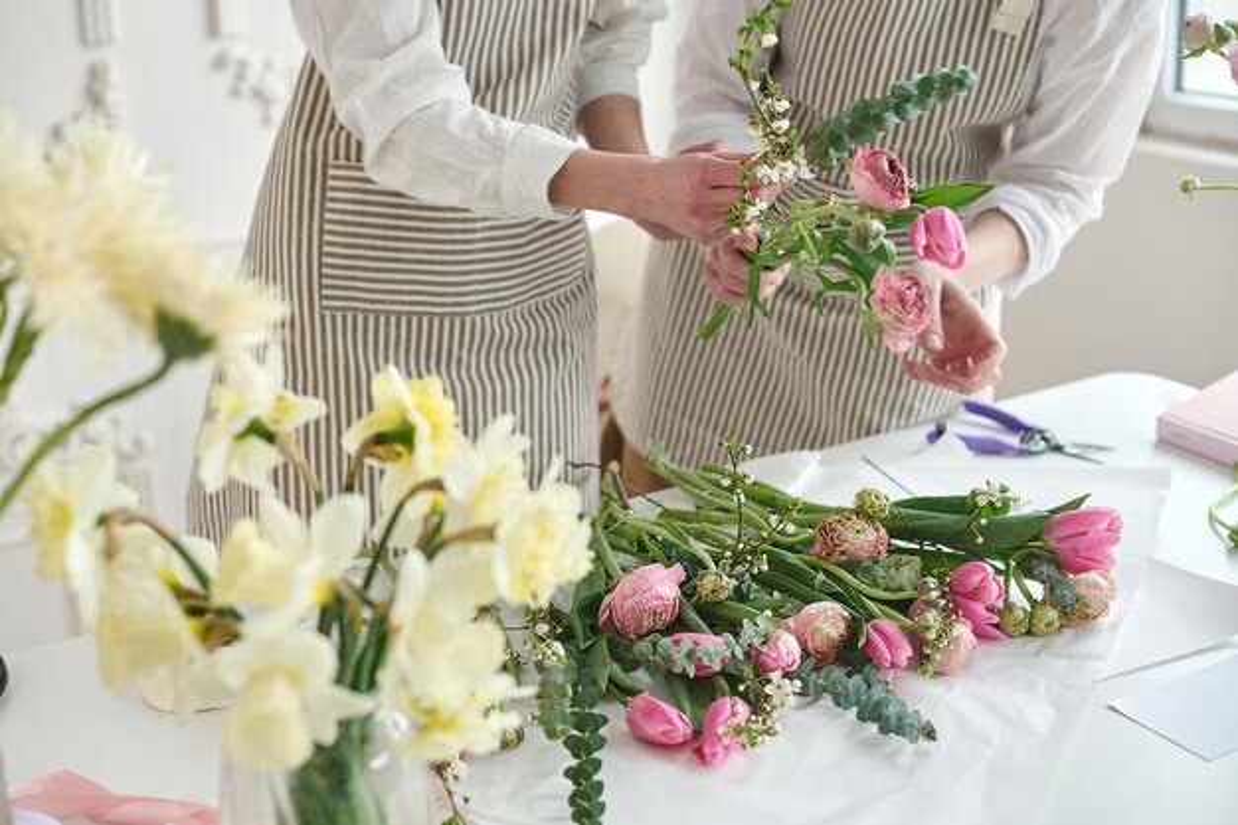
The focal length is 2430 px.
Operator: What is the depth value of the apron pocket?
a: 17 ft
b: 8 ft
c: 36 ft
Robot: b
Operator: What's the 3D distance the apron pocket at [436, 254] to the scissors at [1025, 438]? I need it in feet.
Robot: 2 ft
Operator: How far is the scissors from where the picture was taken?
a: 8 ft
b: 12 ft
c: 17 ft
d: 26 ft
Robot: a
